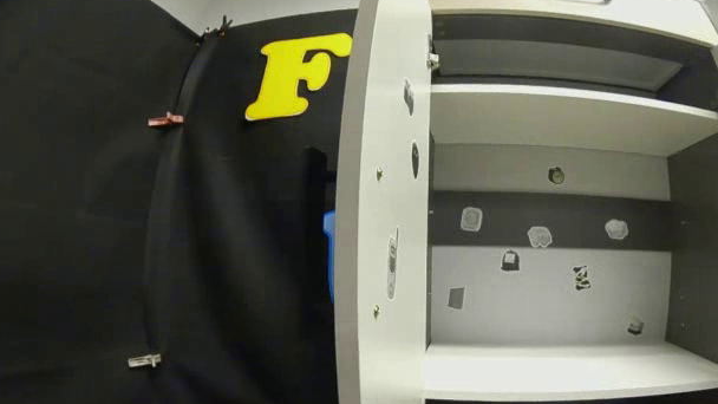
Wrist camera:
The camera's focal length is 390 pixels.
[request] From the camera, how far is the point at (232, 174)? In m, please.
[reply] about 0.96m
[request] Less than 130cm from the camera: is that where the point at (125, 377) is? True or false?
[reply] true
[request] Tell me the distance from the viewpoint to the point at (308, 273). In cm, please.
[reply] about 88cm
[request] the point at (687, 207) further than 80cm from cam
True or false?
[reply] false
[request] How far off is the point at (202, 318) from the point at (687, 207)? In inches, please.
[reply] about 44in
